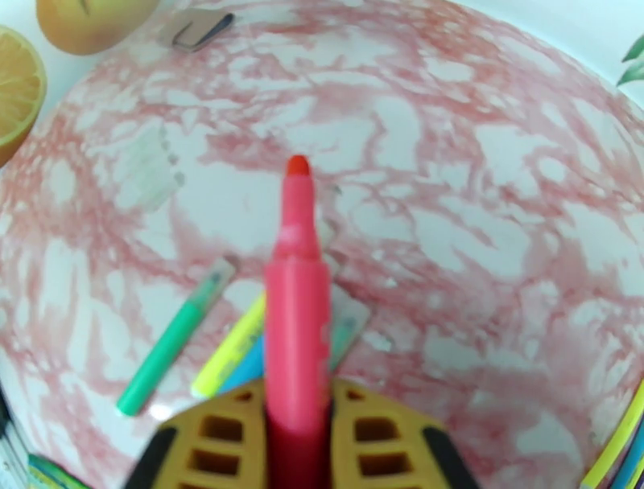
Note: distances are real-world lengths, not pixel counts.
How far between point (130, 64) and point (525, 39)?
1.719 ft

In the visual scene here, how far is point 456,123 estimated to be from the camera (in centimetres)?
24.0

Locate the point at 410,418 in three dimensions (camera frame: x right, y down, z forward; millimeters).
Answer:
(23, 41, 62)

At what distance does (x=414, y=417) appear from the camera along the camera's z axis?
63 millimetres

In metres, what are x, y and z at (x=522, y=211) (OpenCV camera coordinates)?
(0.155, -0.014, 0.199)

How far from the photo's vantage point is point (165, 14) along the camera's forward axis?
0.44 meters

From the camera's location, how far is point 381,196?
0.729 feet

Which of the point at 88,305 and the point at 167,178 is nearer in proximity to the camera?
the point at 88,305

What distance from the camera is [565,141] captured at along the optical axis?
0.22 metres

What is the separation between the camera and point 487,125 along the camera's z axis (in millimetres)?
235

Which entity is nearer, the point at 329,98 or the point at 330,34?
the point at 329,98

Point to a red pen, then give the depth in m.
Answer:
[296, 321], 0.070 m

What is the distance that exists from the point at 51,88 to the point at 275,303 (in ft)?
2.00

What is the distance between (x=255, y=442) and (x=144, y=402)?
169 mm

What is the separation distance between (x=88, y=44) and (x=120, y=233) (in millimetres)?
434

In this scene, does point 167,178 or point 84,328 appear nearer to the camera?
point 84,328

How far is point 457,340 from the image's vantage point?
0.567 ft

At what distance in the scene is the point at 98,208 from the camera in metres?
0.26
